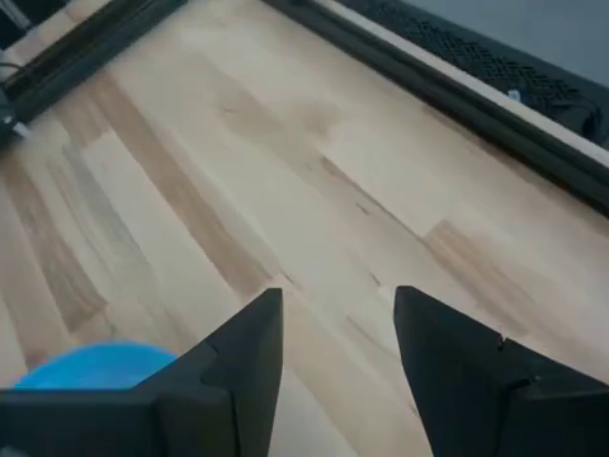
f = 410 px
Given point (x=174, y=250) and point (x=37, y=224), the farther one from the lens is point (x=37, y=224).
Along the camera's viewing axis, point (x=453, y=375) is 7.4 cm out.
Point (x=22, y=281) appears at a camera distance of 38.2 cm.
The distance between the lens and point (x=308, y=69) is 40.9 cm.
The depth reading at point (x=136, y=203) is 38.9 cm.
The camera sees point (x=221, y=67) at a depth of 44.4 cm.
